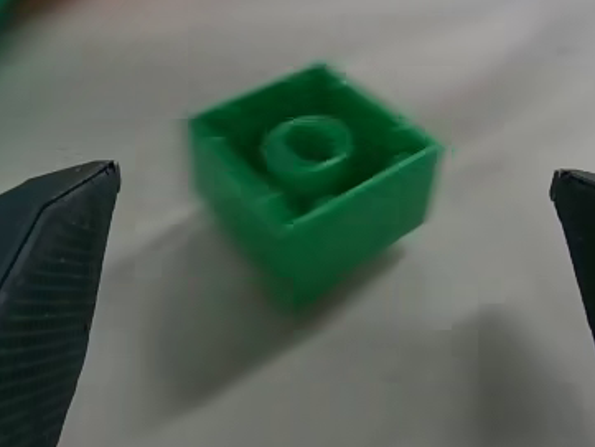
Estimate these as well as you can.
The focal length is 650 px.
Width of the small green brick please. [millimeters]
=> 37 mm
